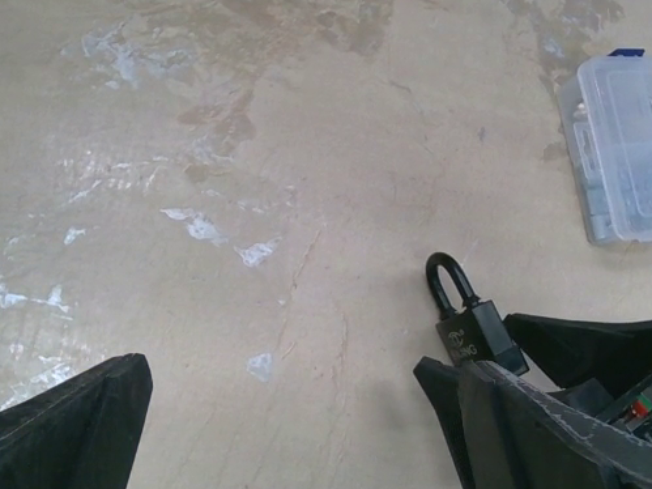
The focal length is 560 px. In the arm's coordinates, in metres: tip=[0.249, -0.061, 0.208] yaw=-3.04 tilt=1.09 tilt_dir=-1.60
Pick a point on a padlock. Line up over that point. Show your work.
Padlock: pixel (472, 330)
Spot straight below the gripper: (231, 392)
Gap right in the picture ~ 0.135 m
Gap up in the picture ~ 0.037 m
Picture right, in the arm's axes = (cos(yaw), sin(yaw)) = (cos(-3.04), sin(-3.04)) = (-0.995, -0.101)
Picture up, in the arm's axes = (-sin(yaw), cos(yaw)) = (0.101, -0.995)
Move = gap right * picture right + gap up * picture up = 0.135 * (-0.995, -0.101) + 0.037 * (0.101, -0.995) = (-0.131, -0.050) m
New position = tip + move = (0.249, -0.061) + (-0.131, -0.050) = (0.118, -0.111) m
Length of the move = sqrt((-0.131)**2 + (-0.050)**2) = 0.140 m
Already lined up (within 0.02 m)? 0.140 >= 0.02, so no
